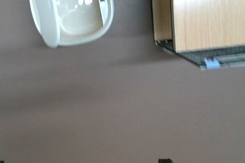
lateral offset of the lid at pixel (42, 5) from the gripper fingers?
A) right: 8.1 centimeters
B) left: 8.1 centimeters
B
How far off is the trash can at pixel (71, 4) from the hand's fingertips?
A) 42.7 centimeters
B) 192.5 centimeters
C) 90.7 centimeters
A
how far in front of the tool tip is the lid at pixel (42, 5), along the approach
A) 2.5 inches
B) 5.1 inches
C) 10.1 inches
C
